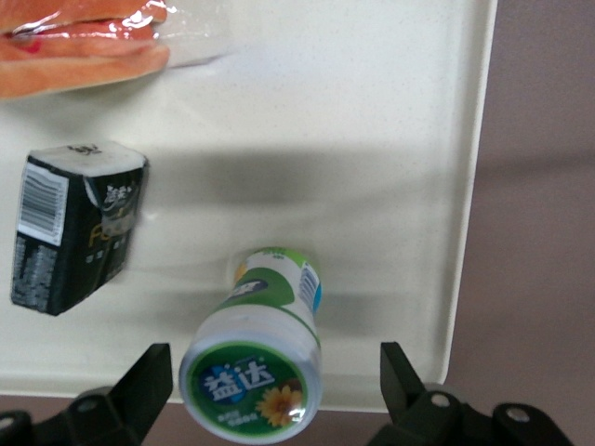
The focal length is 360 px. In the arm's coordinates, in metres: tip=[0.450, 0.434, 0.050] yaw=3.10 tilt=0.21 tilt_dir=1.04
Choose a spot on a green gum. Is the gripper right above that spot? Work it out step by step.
Green gum: at (253, 376)
Where the gripper would land: (279, 346)
Offset right in the picture ≈ -0.005 m
Offset up in the picture ≈ 0.007 m (measured in the arm's xy plane; from this camera angle, the point appears below the landing spot)
Picture right, in the arm's axes = (cos(yaw), sin(yaw)) = (cos(3.10), sin(3.10)) = (-0.999, 0.042)
Picture up, in the arm's axes = (-sin(yaw), cos(yaw)) = (-0.042, -0.999)
Move = offset right × picture right + offset up × picture up = -0.005 × (-0.999, 0.042) + 0.007 × (-0.042, -0.999) = (0.005, -0.007) m
Target = tip + move = (0.450, 0.434) + (0.005, -0.007) = (0.455, 0.427) m
Distance to move = √(0.005² + (-0.007)²) = 0.009 m
Lined up (within 0.02 m)? 0.009 < 0.02, so yes
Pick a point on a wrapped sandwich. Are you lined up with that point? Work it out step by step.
Wrapped sandwich: at (83, 42)
Where the gripper would land: (279, 346)
Offset right in the picture ≈ -0.070 m
Offset up in the picture ≈ 0.124 m
Picture right, in the arm's axes = (cos(yaw), sin(yaw)) = (cos(3.10), sin(3.10)) = (-0.999, 0.042)
Picture up, in the arm's axes = (-sin(yaw), cos(yaw)) = (-0.042, -0.999)
Move = offset right × picture right + offset up × picture up = -0.070 × (-0.999, 0.042) + 0.124 × (-0.042, -0.999) = (0.065, -0.127) m
Target = tip + move = (0.450, 0.434) + (0.065, -0.127) = (0.515, 0.307) m
Distance to move = √(0.065² + (-0.127)²) = 0.143 m
Lined up (within 0.02 m)? 0.143 ≥ 0.02, so no
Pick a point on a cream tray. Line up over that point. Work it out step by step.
Cream tray: at (373, 139)
Where the gripper would land: (279, 346)
Offset right in the picture ≈ 0.042 m
Offset up in the picture ≈ 0.082 m
Picture right, in the arm's axes = (cos(yaw), sin(yaw)) = (cos(3.10), sin(3.10)) = (-0.999, 0.042)
Picture up, in the arm's axes = (-sin(yaw), cos(yaw)) = (-0.042, -0.999)
Move = offset right × picture right + offset up × picture up = 0.042 × (-0.999, 0.042) + 0.082 × (-0.042, -0.999) = (-0.045, -0.080) m
Target = tip + move = (0.450, 0.434) + (-0.045, -0.080) = (0.405, 0.354) m
Distance to move = √((-0.045)² + (-0.080)²) = 0.092 m
Lined up already (within 0.02 m)? 0.092 ≥ 0.02, so no
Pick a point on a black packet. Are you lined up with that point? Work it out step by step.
Black packet: at (75, 228)
Where the gripper would land: (279, 346)
Offset right in the picture ≈ -0.087 m
Offset up in the picture ≈ 0.052 m
Picture right, in the arm's axes = (cos(yaw), sin(yaw)) = (cos(3.10), sin(3.10)) = (-0.999, 0.042)
Picture up, in the arm's axes = (-sin(yaw), cos(yaw)) = (-0.042, -0.999)
Move = offset right × picture right + offset up × picture up = -0.087 × (-0.999, 0.042) + 0.052 × (-0.042, -0.999) = (0.085, -0.056) m
Target = tip + move = (0.450, 0.434) + (0.085, -0.056) = (0.535, 0.378) m
Distance to move = √(0.085² + (-0.056)²) = 0.102 m
Lined up (within 0.02 m)? 0.102 ≥ 0.02, so no
